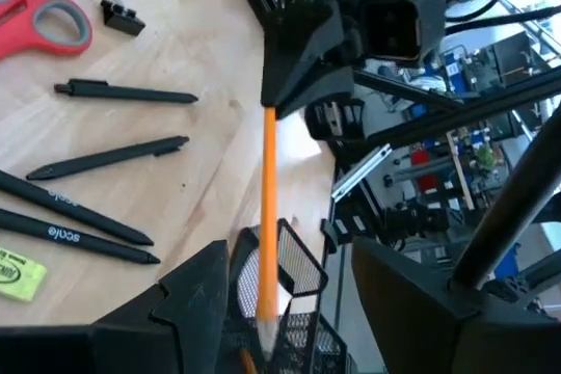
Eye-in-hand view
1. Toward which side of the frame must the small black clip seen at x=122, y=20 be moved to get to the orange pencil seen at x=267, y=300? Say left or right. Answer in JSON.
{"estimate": "right"}
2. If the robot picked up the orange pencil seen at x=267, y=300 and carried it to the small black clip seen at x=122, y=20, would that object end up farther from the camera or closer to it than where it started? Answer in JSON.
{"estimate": "farther"}
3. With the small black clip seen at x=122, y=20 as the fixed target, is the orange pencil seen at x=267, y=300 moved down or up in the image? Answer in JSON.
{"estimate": "up"}
